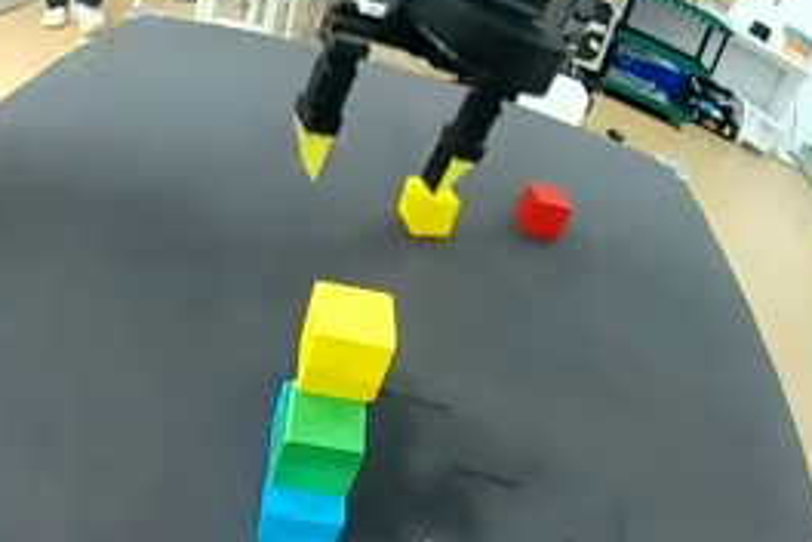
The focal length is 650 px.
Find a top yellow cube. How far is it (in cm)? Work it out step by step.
Location: (349, 324)
Opposite edges: (339, 394), (358, 288)
Span in pixels = √((358 − 339)² + (394 − 288)²) = 108 px
Actual span ≈ 4.0 cm
Distance = focal length × actual span ÷ span in pixels = 650 × 4.0 ÷ 108 = 24.1 cm
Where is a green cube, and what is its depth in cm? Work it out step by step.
Location: (315, 432)
Opposite edges: (309, 492), (325, 398)
Span in pixels = √((325 − 309)² + (492 − 398)²) = 95 px
Actual span ≈ 3.6 cm
Distance = focal length × actual span ÷ span in pixels = 650 × 3.6 ÷ 95 = 24.6 cm
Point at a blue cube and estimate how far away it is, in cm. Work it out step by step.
Location: (302, 525)
Opposite edges: (260, 514), (339, 529)
Span in pixels = √((339 − 260)² + (529 − 514)²) = 80 px
Actual span ≈ 3.1 cm
Distance = focal length × actual span ÷ span in pixels = 650 × 3.1 ÷ 80 = 25.2 cm
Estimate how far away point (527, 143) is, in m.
0.604
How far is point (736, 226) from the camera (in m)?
2.315
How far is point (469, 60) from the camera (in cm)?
28.4
